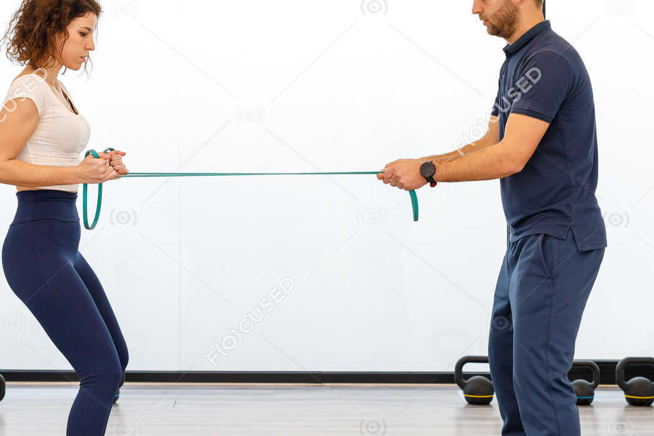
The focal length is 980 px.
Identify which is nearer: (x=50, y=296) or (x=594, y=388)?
(x=50, y=296)

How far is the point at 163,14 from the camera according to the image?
497 centimetres

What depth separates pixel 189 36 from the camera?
195 inches

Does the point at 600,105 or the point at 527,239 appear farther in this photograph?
the point at 600,105

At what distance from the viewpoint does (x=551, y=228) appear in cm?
264

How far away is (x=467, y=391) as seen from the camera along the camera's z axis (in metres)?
4.48

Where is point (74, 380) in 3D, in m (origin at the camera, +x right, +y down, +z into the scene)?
(-1.27, 0.82, 4.93)

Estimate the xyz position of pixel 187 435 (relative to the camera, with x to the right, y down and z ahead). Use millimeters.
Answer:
(-557, 869, 3913)

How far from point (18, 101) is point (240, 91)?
2456mm

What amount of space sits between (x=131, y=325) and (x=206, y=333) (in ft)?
1.27

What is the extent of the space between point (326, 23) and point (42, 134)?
8.51ft

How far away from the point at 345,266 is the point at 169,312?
926 millimetres

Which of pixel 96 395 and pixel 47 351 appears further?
pixel 47 351

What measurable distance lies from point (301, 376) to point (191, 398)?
62 cm

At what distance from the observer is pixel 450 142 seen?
196 inches

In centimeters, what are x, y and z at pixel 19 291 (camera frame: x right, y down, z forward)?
(-80, 19, 255)

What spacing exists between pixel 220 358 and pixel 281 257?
2.00ft

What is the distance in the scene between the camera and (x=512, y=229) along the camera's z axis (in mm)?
2811

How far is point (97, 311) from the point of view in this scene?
2.58 metres

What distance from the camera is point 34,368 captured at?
4996 mm

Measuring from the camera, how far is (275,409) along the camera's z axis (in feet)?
14.5
